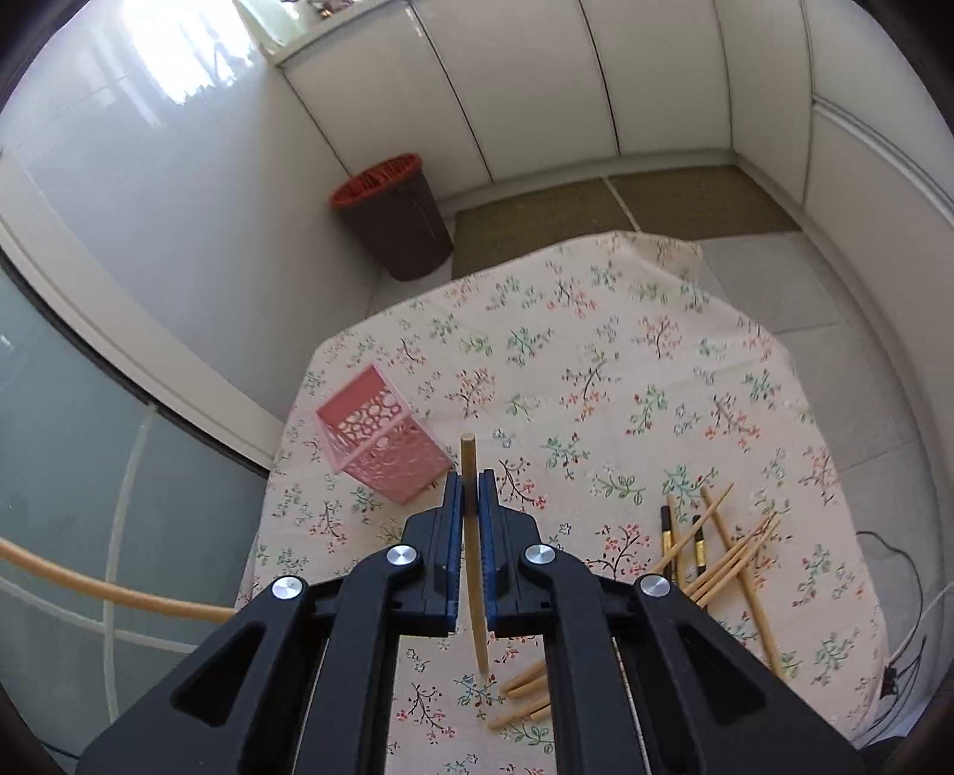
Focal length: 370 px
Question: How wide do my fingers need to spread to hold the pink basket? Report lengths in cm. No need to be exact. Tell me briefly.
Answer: roughly 7 cm

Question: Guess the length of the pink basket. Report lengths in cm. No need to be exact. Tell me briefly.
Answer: I make the pink basket about 12 cm.

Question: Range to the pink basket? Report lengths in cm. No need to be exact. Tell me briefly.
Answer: I'd estimate 28 cm.

